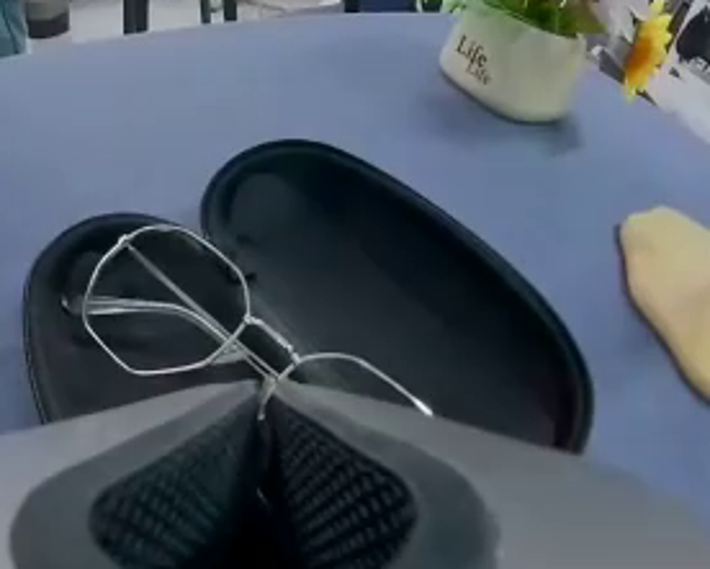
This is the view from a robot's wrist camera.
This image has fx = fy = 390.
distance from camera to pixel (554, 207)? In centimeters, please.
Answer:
24.9
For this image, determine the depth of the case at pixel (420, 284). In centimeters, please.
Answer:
16.2
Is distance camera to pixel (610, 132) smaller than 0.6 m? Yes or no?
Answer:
Yes
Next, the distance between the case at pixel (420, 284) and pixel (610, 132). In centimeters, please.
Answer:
33.8
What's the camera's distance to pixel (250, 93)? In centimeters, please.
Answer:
25.4
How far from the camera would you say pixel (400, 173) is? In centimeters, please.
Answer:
23.4
